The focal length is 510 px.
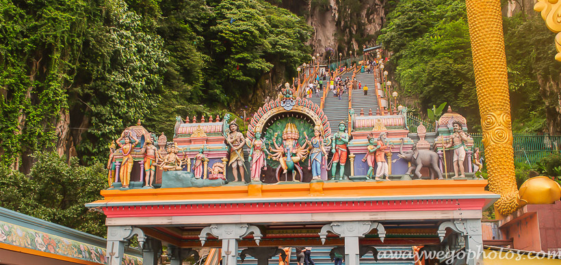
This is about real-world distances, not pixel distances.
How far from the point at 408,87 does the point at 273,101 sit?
24.9 m

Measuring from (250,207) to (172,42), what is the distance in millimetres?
25614

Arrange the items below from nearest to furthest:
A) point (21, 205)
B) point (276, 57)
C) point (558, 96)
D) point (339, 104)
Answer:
point (21, 205) < point (558, 96) < point (339, 104) < point (276, 57)

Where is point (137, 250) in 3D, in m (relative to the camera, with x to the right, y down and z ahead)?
(-5.27, 4.37, 18.72)

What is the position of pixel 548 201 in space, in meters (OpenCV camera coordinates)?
(8.33, 2.15, 15.76)

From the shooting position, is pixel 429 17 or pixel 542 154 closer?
pixel 542 154

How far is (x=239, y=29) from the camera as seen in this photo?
42.3 meters

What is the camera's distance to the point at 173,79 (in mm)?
33719

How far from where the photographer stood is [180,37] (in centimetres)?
3716

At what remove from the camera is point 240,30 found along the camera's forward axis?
42531mm

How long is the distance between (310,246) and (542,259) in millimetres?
6803

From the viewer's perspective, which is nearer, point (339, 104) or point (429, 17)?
point (339, 104)

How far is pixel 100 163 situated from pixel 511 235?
16082mm

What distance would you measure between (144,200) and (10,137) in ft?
37.7

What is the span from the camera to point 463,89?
32688 mm

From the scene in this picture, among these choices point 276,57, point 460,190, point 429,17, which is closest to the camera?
point 460,190

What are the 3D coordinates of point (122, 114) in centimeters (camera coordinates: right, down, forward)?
(-849, -100, 2728)

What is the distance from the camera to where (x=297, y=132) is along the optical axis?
14422 mm

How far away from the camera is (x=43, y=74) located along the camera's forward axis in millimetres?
24484

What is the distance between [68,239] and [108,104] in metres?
13.6

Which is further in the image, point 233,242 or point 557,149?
point 557,149

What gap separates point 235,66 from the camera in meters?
43.5

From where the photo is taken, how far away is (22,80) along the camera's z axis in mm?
22984
